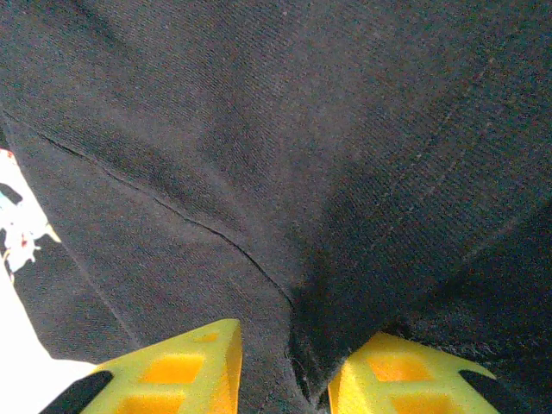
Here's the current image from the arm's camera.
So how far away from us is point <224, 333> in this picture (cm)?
8.0 centimeters
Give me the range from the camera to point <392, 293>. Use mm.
71 millimeters
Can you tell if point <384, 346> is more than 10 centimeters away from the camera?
No
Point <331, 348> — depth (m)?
0.079 meters
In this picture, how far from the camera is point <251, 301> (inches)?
4.1 inches
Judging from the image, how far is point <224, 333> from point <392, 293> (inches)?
1.6 inches
